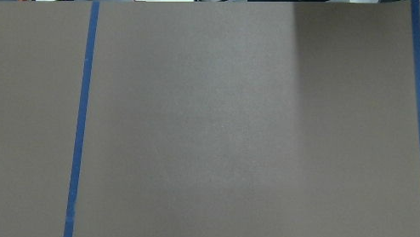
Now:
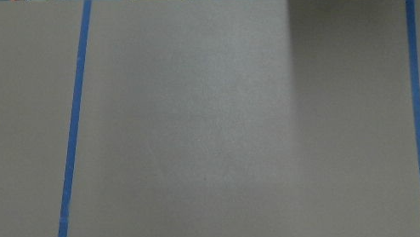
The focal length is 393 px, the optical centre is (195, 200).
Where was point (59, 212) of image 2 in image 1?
[65, 212]
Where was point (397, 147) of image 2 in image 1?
[401, 151]
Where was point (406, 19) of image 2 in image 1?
[412, 25]
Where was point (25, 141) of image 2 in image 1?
[32, 141]
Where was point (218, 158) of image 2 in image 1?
[223, 161]
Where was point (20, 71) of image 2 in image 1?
[28, 71]
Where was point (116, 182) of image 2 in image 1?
[121, 183]
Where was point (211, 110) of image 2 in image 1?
[217, 112]
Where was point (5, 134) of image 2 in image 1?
[12, 133]
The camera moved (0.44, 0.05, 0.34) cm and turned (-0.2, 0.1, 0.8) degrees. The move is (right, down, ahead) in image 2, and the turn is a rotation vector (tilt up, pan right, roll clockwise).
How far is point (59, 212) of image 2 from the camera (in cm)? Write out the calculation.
In image 1: (65, 212)
Lens distortion: small
With the camera's turn undone = (65, 212) rotated by (0.2, -0.1, -0.8) degrees = (64, 212)
Parallax in x = 64 - 59 = 5 px, too small to triangulate
Depth ≈ 44.0 cm
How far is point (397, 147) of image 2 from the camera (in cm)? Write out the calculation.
In image 1: (401, 151)
Lens distortion: small
With the camera's turn undone = (401, 151) rotated by (0.2, -0.1, -0.8) degrees = (400, 147)
Parallax in x = 400 - 397 = 3 px, too small to triangulate
Depth ≈ 44.4 cm
